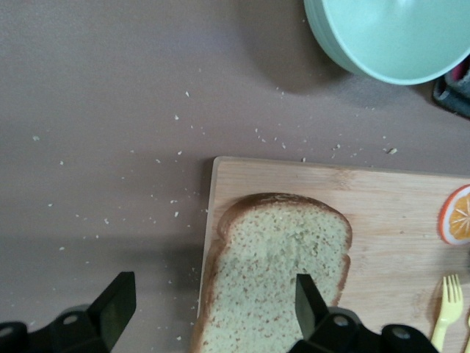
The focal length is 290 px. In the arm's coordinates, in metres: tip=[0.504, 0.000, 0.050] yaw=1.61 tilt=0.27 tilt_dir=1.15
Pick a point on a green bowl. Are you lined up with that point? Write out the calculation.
Green bowl: at (399, 42)
Spot straight below the gripper: (209, 255)
Gap right in the picture ~ 0.132 m
Gap up in the picture ~ 0.139 m
Picture right, in the arm's axes = (cos(yaw), sin(yaw)) = (cos(1.61), sin(1.61)) = (-0.039, 0.999)
Picture up, in the arm's axes = (-sin(yaw), cos(yaw)) = (-0.999, -0.039)
Move = gap right * picture right + gap up * picture up = 0.132 * (-0.039, 0.999) + 0.139 * (-0.999, -0.039) = (-0.144, 0.126) m
Target = tip + move = (0.504, 0.000) + (-0.144, 0.126) = (0.360, 0.126) m
Distance to move = sqrt((-0.144)**2 + 0.126**2) = 0.191 m
Lined up (within 0.02 m)? 0.191 >= 0.02, so no
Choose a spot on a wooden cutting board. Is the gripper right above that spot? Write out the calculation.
Wooden cutting board: at (400, 257)
Spot straight below the gripper: (209, 255)
Gap right in the picture ~ 0.171 m
Gap up in the picture ~ -0.033 m
Picture right, in the arm's axes = (cos(yaw), sin(yaw)) = (cos(1.61), sin(1.61)) = (-0.039, 0.999)
Picture up, in the arm's axes = (-sin(yaw), cos(yaw)) = (-0.999, -0.039)
Move = gap right * picture right + gap up * picture up = 0.171 * (-0.039, 0.999) + (-0.033) * (-0.999, -0.039) = (0.026, 0.172) m
Target = tip + move = (0.504, 0.000) + (0.026, 0.172) = (0.530, 0.172) m
Distance to move = sqrt(0.026**2 + 0.172**2) = 0.174 m
Lined up (within 0.02 m)? 0.174 >= 0.02, so no
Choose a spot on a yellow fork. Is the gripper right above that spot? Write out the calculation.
Yellow fork: at (452, 298)
Spot straight below the gripper: (209, 255)
Gap right in the picture ~ 0.229 m
Gap up in the picture ~ -0.079 m
Picture right, in the arm's axes = (cos(yaw), sin(yaw)) = (cos(1.61), sin(1.61)) = (-0.039, 0.999)
Picture up, in the arm's axes = (-sin(yaw), cos(yaw)) = (-0.999, -0.039)
Move = gap right * picture right + gap up * picture up = 0.229 * (-0.039, 0.999) + (-0.079) * (-0.999, -0.039) = (0.070, 0.232) m
Target = tip + move = (0.504, 0.000) + (0.070, 0.232) = (0.574, 0.232) m
Distance to move = sqrt(0.070**2 + 0.232**2) = 0.242 m
Lined up (within 0.02 m)? 0.242 >= 0.02, so no
